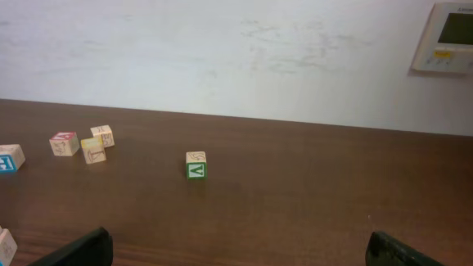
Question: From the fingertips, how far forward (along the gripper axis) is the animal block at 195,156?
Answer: 0.290 metres

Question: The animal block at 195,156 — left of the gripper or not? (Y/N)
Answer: Y

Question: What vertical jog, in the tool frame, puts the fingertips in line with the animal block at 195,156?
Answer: down by 0.111 metres

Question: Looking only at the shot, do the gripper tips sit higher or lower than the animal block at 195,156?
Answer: lower

